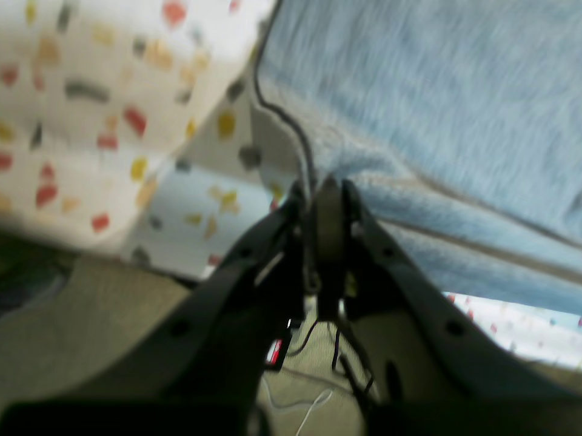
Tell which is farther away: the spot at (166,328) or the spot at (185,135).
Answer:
spot at (185,135)
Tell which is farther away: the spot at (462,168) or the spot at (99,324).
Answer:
spot at (99,324)
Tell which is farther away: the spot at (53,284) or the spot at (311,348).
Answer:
spot at (311,348)
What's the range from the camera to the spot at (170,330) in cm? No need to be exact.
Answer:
7
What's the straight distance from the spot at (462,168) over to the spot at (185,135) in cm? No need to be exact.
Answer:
17
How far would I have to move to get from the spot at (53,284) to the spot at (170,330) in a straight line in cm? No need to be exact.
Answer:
99
